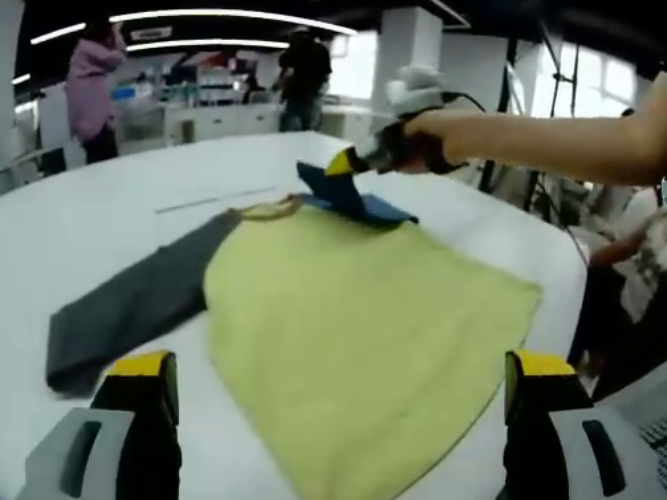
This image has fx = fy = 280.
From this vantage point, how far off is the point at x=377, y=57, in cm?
About 401.7 cm from the camera.
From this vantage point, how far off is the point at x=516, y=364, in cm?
About 7.5 cm from the camera.
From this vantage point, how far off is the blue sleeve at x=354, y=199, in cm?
About 42.1 cm from the camera.
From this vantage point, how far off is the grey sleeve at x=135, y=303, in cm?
About 24.1 cm from the camera.
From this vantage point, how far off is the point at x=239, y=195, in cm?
About 50.6 cm from the camera.
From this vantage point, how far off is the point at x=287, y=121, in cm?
About 231.2 cm from the camera.
